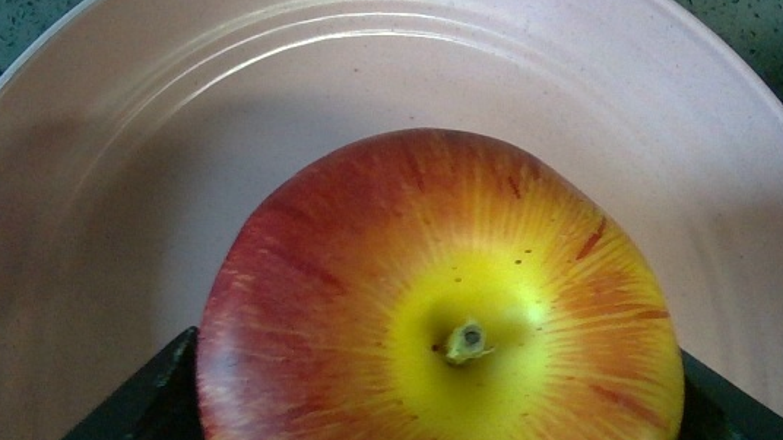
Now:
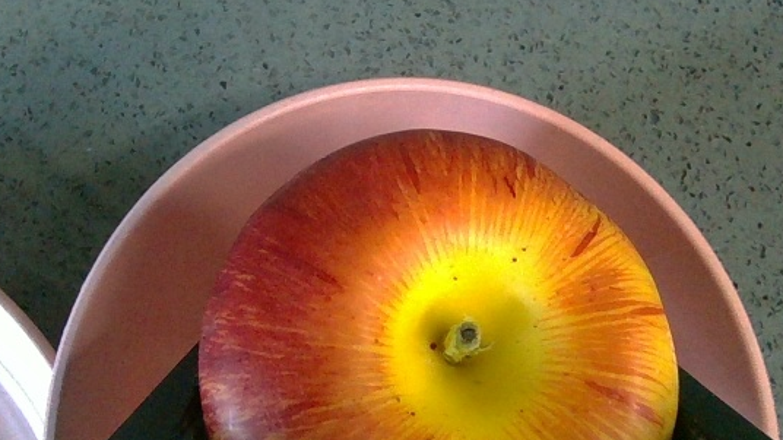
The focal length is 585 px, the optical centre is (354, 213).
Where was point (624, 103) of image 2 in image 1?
out of view
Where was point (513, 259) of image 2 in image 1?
moved
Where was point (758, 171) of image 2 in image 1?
out of view
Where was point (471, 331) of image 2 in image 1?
moved
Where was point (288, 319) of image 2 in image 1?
moved
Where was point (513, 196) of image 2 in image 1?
moved
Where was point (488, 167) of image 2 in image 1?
moved
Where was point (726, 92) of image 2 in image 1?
out of view
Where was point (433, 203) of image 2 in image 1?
moved
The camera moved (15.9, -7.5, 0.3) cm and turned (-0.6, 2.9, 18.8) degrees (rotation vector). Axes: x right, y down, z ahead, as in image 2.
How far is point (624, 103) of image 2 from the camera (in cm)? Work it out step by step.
In image 1: out of view, so can't triangulate
Estimated depth ≈ 18.5 cm
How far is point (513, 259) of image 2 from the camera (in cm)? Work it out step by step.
In image 1: it moved, so can't triangulate
Estimated depth ≈ 7.5 cm
